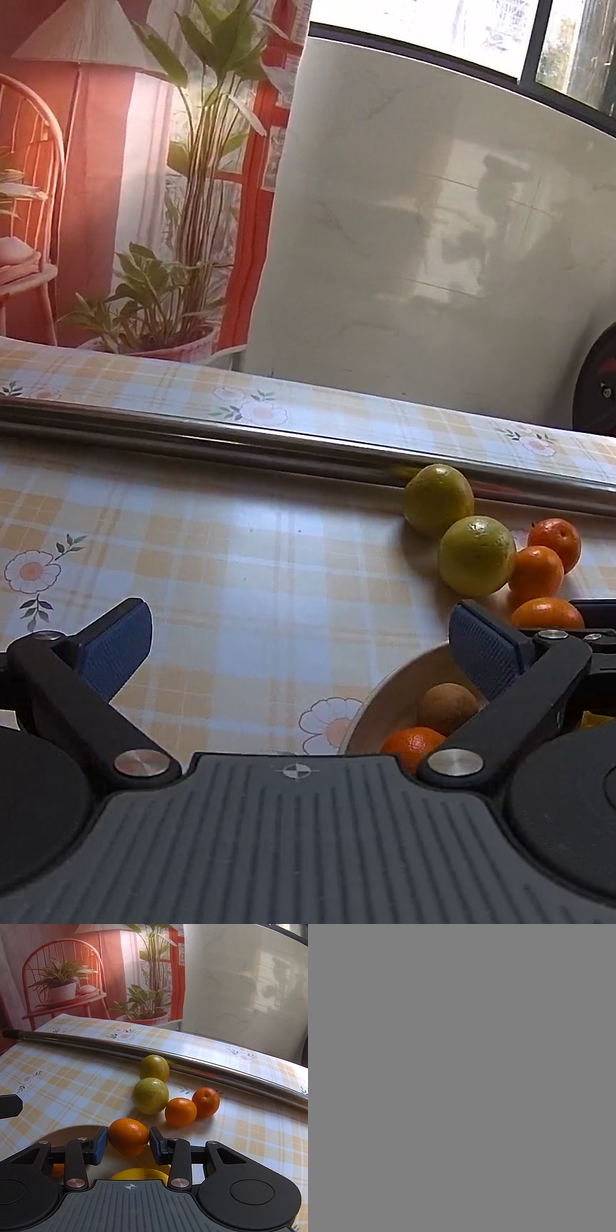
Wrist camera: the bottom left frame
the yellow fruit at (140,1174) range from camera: 134 mm
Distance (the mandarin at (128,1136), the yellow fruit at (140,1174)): 37 mm
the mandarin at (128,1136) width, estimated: 31 mm
